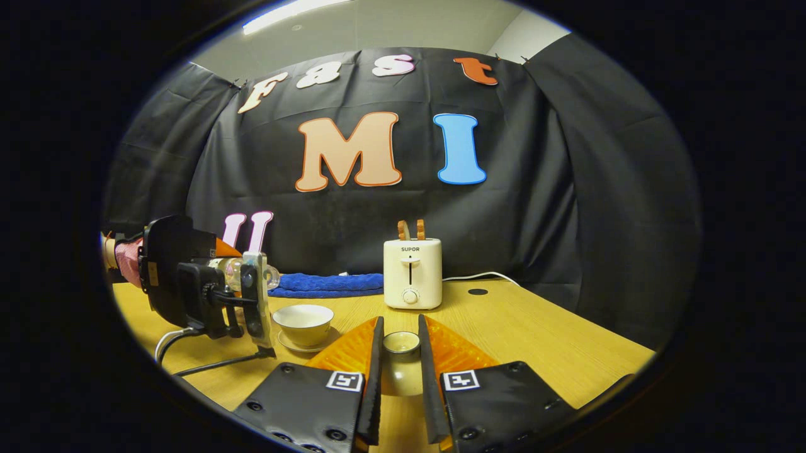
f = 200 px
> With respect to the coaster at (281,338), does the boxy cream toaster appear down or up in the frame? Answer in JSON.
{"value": "up"}
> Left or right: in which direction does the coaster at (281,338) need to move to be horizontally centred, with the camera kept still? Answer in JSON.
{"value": "right"}
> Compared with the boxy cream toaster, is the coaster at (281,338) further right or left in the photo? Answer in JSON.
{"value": "left"}
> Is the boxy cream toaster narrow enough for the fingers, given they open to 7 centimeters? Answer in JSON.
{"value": false}
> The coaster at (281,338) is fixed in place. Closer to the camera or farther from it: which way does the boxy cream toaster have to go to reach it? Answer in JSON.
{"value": "closer"}
